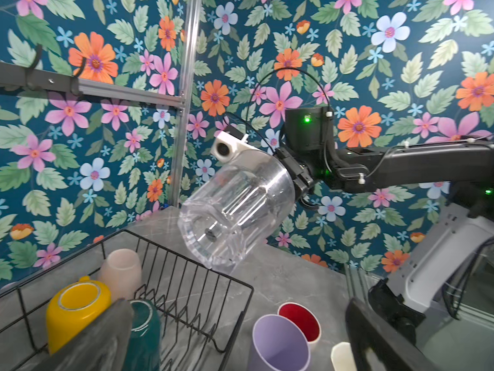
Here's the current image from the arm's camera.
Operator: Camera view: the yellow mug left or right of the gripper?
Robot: Left.
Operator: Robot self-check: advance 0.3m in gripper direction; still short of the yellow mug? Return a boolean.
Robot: False
